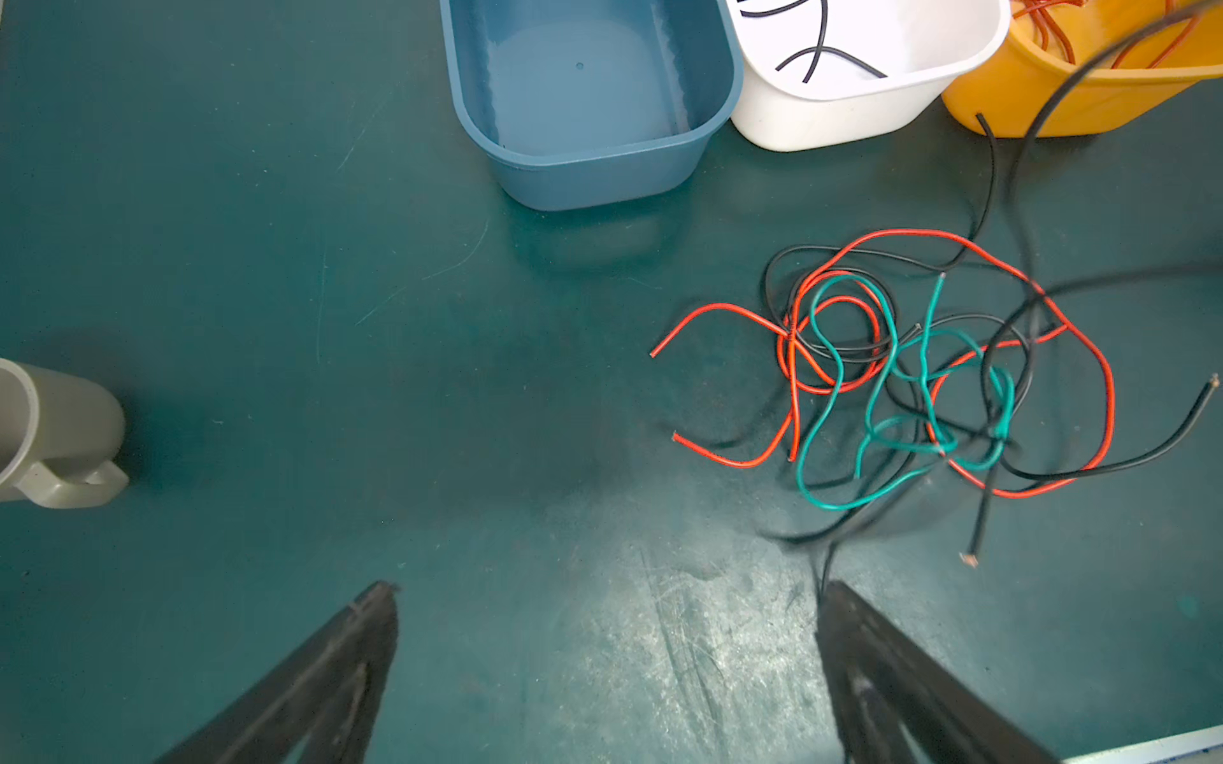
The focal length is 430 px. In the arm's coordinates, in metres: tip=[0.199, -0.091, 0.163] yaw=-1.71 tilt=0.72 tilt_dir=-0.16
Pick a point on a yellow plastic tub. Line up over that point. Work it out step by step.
Yellow plastic tub: pixel (1008, 88)
Where the gripper would land: (594, 536)
Offset right in the image ≈ 0.264 m
Offset up in the image ≈ 0.253 m
Image right, in the arm's axes = (cos(yaw), sin(yaw)) = (cos(-1.71), sin(-1.71)) = (-0.139, -0.990)
Image up, in the arm's axes = (-sin(yaw), cos(yaw)) = (0.990, -0.139)
Move = offset right × image right + offset up × image up = 0.264 × (-0.139, -0.990) + 0.253 × (0.990, -0.139) = (0.214, -0.297) m
Target = tip + move = (0.199, -0.091) + (0.214, -0.297) = (0.413, -0.388) m
Distance to move = √(0.214² + (-0.297)²) = 0.366 m
Lined up before moving (within 0.02 m)? 0.366 ≥ 0.02, so no
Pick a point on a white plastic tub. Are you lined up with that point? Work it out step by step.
White plastic tub: pixel (923, 41)
Where the gripper would land: (594, 536)
Offset right in the image ≈ 0.233 m
Offset up in the image ≈ 0.307 m
Image right, in the arm's axes = (cos(yaw), sin(yaw)) = (cos(-1.71), sin(-1.71)) = (-0.139, -0.990)
Image up, in the arm's axes = (-sin(yaw), cos(yaw)) = (0.990, -0.139)
Move = offset right × image right + offset up × image up = 0.233 × (-0.139, -0.990) + 0.307 × (0.990, -0.139) = (0.272, -0.273) m
Target = tip + move = (0.199, -0.091) + (0.272, -0.273) = (0.471, -0.364) m
Distance to move = √(0.272² + (-0.273)²) = 0.385 m
Lined up (within 0.02 m)? 0.385 ≥ 0.02, so no
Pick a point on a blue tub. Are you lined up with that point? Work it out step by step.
Blue tub: pixel (592, 88)
Where the gripper would land: (594, 536)
Offset right in the image ≈ 0.000 m
Offset up in the image ≈ 0.288 m
Image right, in the arm's axes = (cos(yaw), sin(yaw)) = (cos(-1.71), sin(-1.71)) = (-0.139, -0.990)
Image up, in the arm's axes = (-sin(yaw), cos(yaw)) = (0.990, -0.139)
Move = offset right × image right + offset up × image up = 0.000 × (-0.139, -0.990) + 0.288 × (0.990, -0.139) = (0.285, -0.040) m
Target = tip + move = (0.199, -0.091) + (0.285, -0.040) = (0.484, -0.131) m
Distance to move = √(0.285² + (-0.040)²) = 0.288 m
Lined up (within 0.02 m)? 0.288 ≥ 0.02, so no
